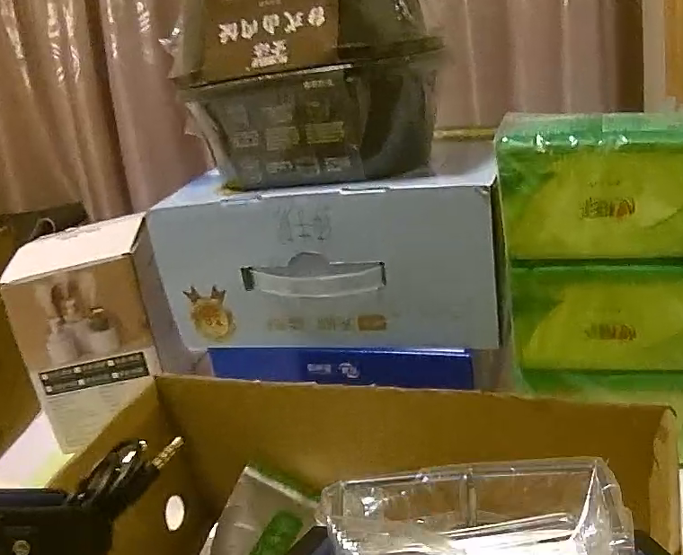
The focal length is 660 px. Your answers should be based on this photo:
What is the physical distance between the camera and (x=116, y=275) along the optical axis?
552mm

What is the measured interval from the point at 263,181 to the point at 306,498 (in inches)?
9.07

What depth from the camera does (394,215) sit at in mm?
460

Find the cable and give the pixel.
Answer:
(130, 462)

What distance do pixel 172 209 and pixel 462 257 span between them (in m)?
0.23

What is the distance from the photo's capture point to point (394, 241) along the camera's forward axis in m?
0.47

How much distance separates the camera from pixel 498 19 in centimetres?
132.6

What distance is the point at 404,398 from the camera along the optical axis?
0.37 meters

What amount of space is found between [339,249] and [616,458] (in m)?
0.24

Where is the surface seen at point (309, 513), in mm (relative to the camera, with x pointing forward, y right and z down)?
(409, -23, 148)

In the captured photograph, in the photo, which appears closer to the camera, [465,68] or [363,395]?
[363,395]

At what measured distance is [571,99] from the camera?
1.32 meters

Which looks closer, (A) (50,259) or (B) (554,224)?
(B) (554,224)

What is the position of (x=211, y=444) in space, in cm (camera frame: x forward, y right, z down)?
(45.1, -9.2, 11.2)

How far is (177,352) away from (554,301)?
0.37m

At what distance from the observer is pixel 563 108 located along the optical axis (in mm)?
1336

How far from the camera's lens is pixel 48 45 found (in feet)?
5.14

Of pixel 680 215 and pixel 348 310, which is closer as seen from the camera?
pixel 680 215
